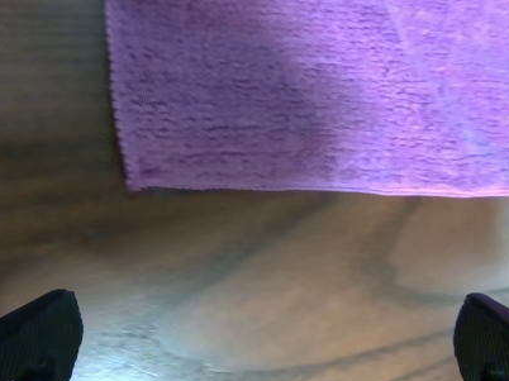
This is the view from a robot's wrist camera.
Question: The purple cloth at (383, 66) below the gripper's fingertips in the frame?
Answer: No.

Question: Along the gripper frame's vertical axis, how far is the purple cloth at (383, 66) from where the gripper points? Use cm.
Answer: 3.6 centimetres up.

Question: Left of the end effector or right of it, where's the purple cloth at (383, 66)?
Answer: Right.

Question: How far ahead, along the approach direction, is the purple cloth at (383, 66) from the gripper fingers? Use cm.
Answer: 9.8 centimetres.

